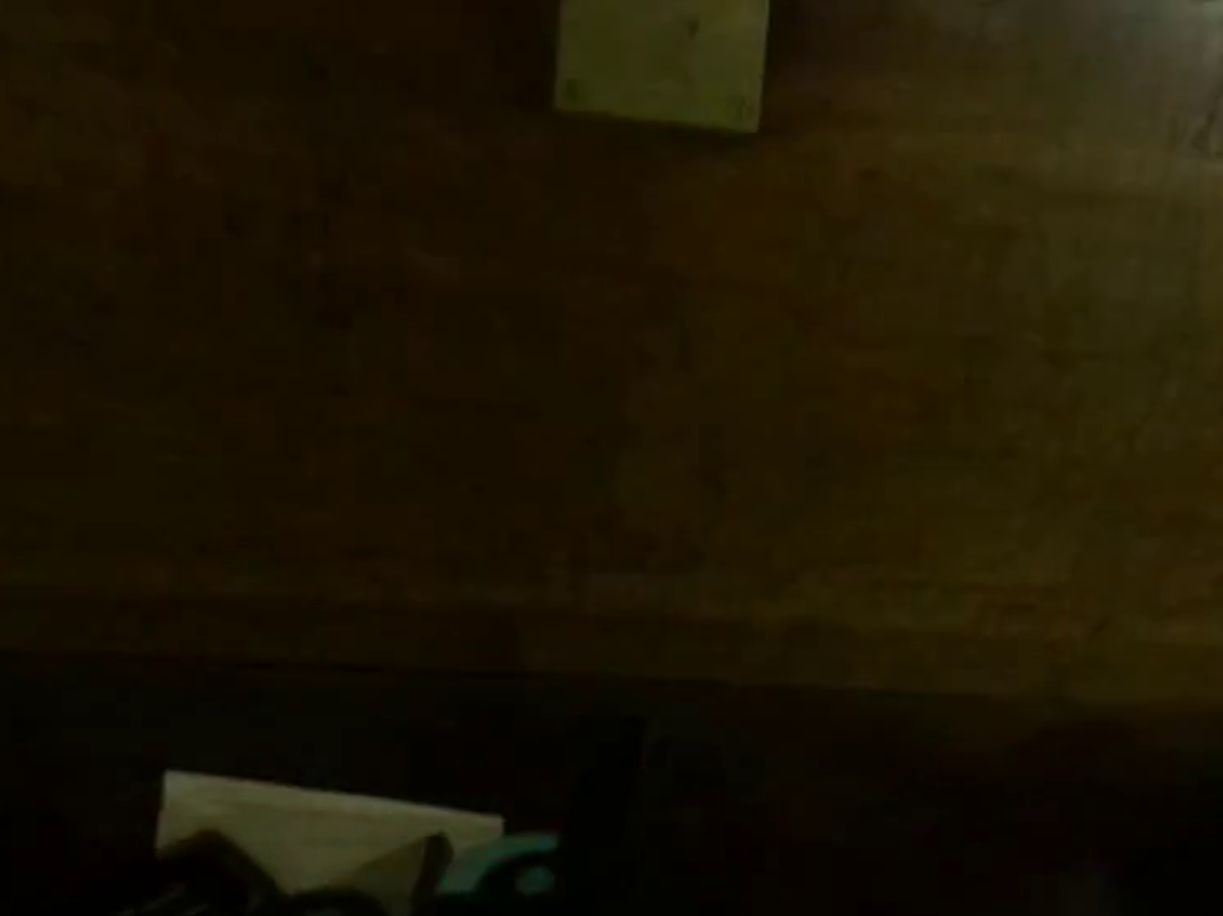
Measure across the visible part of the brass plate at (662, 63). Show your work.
Actual size: about 8.0 cm
Edges: (556, 56), (764, 67)
Size in pixels = sqrt((764 - 556)^2 + (67 - 56)^2) = 208 px
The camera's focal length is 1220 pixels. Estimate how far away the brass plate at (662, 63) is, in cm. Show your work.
Distance = focal length * actual size / size in pixels = 1220 * 8.0 / 208 = 46.9 cm
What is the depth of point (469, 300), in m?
0.51
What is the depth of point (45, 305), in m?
0.50
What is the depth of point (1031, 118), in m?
0.49
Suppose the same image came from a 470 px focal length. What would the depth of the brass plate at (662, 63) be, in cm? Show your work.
Distance = focal length * actual size / size in pixels = 470 * 8.0 / 208 = 18.1 cm
